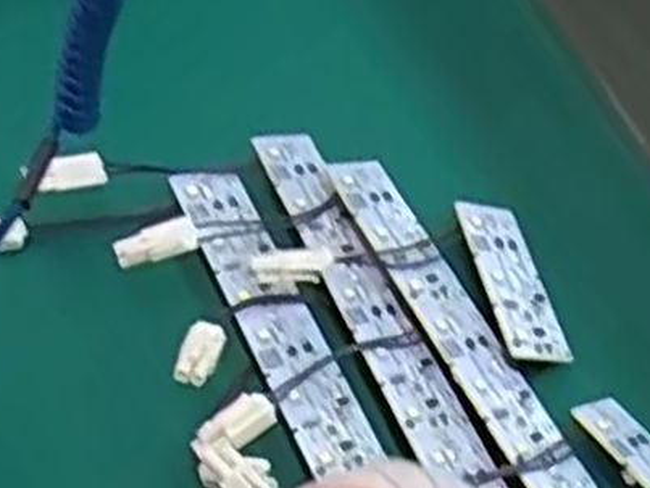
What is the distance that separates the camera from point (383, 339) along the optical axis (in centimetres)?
35.8

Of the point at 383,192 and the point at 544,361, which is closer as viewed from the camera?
the point at 544,361

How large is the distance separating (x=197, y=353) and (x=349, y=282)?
6.7 centimetres

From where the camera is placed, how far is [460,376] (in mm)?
345

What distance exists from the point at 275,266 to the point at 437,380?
0.208 ft

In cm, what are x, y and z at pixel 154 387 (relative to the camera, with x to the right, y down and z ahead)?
(-6.1, 5.1, 39.6)

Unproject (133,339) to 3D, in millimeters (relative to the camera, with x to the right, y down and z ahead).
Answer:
(-67, 33, 390)

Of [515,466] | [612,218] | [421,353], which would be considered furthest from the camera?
[612,218]

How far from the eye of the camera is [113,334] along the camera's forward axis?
0.391 metres

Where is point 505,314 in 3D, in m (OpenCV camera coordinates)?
(0.058, 0.023, 0.359)

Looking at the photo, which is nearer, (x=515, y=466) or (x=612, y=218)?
(x=515, y=466)

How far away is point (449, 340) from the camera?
0.354m

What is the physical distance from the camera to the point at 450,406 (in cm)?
34.9

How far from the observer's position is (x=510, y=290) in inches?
14.45

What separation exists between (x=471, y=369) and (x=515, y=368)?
16mm

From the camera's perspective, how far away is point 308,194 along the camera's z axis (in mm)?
394

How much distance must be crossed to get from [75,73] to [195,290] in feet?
0.444

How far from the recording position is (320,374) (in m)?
0.348

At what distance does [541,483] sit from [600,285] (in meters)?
0.085

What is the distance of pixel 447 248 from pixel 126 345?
116mm

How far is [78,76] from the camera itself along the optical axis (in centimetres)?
26.0

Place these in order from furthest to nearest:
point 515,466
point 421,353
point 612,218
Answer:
point 612,218, point 421,353, point 515,466
